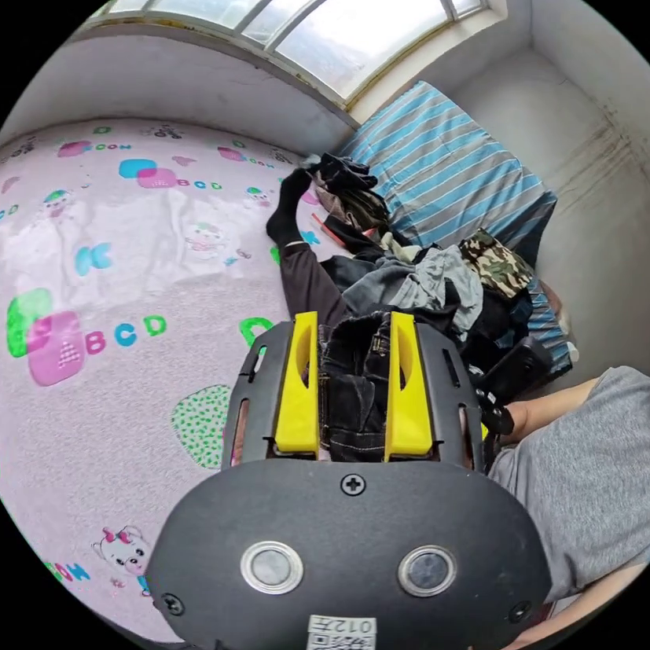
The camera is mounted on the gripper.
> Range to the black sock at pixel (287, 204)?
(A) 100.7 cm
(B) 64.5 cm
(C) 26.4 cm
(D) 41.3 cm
D
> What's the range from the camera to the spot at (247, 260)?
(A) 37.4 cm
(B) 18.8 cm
A
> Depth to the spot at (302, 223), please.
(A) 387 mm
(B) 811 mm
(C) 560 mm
C
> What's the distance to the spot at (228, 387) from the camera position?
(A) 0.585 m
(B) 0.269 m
B
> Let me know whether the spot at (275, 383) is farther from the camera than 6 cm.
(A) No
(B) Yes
B
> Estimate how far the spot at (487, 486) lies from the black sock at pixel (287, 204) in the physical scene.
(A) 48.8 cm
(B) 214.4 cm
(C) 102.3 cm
A
